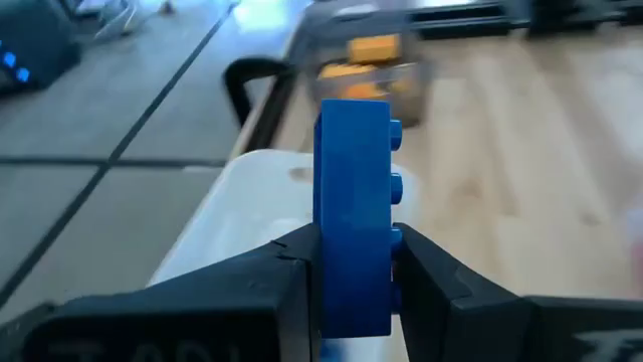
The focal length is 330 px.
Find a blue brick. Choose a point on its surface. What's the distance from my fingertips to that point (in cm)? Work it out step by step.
Where the fingertips would meet: pixel (354, 241), depth ≈ 11.0 cm
Blue brick: pixel (351, 221), depth ≈ 9.1 cm
Forward = object depth - fingertip depth = 9.1 - 11.0 = -1.9 cm
Right of the fingertips ≈ -0.3 cm
Down from the fingertips ≈ -0.9 cm
Straight-line distance = sqrt(forward^2 + right^2 + down^2) = sqrt((-1.9)^2 + (-0.3)^2 + (-0.9)^2) = 2.1 cm
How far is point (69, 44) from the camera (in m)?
2.78
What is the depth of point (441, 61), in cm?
45.1
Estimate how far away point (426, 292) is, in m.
0.07
